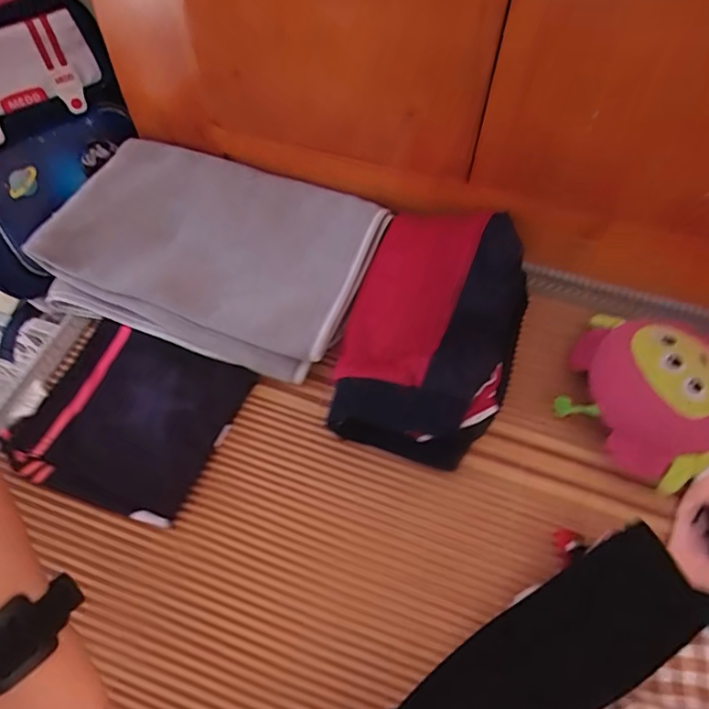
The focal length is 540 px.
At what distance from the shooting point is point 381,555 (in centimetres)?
52.1

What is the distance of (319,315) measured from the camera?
58.8cm

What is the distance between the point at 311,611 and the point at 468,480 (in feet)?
0.642

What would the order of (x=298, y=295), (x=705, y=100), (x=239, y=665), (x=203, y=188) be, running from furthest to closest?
(x=203, y=188) → (x=298, y=295) → (x=239, y=665) → (x=705, y=100)

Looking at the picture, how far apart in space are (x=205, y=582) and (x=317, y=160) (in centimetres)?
48.7

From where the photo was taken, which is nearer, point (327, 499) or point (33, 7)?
point (327, 499)

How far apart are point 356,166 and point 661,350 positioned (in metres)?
0.385

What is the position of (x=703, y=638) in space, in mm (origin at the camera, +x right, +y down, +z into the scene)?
(257, 209, 399)

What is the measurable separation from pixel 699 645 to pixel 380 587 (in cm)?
25.3

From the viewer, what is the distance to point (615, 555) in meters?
0.466

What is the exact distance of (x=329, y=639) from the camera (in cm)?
48.5

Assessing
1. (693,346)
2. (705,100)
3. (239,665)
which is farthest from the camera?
(693,346)

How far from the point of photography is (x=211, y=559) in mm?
519

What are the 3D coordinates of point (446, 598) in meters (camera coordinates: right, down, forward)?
(0.085, 0.224, 0.500)

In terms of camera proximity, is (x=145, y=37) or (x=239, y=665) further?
(x=145, y=37)

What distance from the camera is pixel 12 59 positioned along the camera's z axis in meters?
0.664

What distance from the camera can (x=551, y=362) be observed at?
0.612m

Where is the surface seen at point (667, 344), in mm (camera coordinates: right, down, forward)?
(304, -10, 526)

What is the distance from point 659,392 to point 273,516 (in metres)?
0.391

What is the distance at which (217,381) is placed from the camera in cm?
59.5

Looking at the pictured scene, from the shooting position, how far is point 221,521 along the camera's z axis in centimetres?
54.0

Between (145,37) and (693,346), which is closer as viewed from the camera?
(693,346)

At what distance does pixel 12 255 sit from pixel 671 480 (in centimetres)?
83.8
